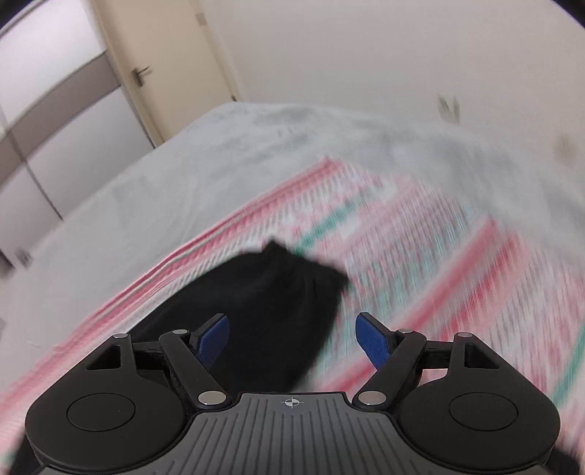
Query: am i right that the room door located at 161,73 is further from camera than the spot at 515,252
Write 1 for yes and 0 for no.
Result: 1
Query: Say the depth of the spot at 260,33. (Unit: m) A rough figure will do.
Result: 1.34 meters
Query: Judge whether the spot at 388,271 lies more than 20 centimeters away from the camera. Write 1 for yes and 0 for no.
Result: 1
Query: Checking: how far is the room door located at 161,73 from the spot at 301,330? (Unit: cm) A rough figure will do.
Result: 225 centimeters
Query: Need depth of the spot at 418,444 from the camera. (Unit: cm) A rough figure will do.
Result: 4 centimeters
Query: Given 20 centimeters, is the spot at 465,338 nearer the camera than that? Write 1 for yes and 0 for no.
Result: 1
